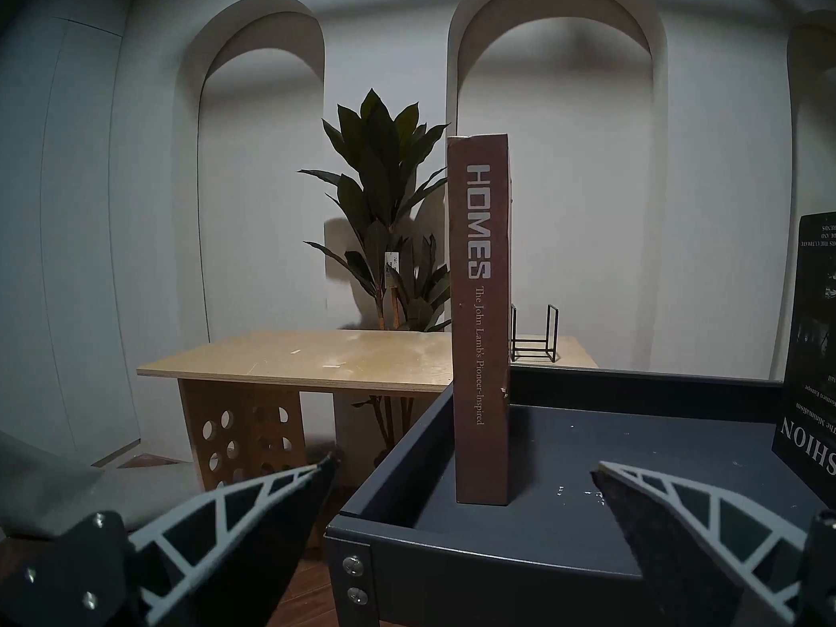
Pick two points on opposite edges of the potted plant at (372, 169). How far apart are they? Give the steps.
Real size ≈ 73.2 cm
Endpoints: (371, 90), (376, 313)
Size in pixels = √((376 − 371)² + (313 − 90)²) = 223 px
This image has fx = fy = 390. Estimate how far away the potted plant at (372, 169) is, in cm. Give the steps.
Distance = focal length × real size ÷ size in pixels = 390 × 73.2 ÷ 223 = 128.0 cm
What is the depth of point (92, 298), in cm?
153.7
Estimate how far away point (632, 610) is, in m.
0.165
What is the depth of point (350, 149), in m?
1.163
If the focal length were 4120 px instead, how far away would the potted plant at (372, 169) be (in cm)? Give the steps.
Distance = focal length × real size ÷ size in pixels = 4120 × 73.2 ÷ 223 = 1352.4 cm
